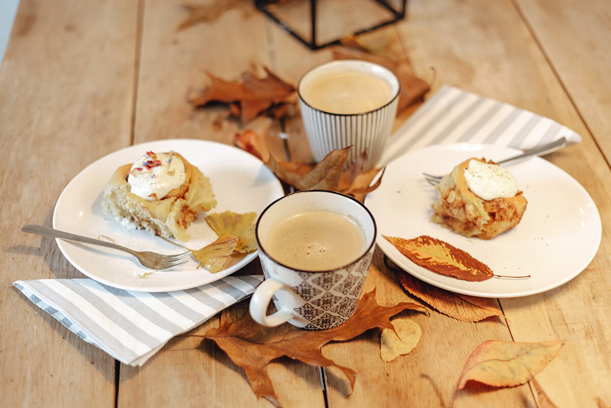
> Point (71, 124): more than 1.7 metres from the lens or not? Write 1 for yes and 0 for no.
0
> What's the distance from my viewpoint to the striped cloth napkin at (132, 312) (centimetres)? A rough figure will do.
Around 60 centimetres.
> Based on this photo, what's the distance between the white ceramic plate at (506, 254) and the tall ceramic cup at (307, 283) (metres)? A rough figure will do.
Around 0.18 metres.
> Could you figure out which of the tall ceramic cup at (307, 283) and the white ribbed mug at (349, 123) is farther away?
The white ribbed mug.
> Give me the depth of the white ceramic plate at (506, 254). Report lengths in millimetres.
Around 624 millimetres.
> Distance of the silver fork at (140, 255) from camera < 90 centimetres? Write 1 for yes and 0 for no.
1
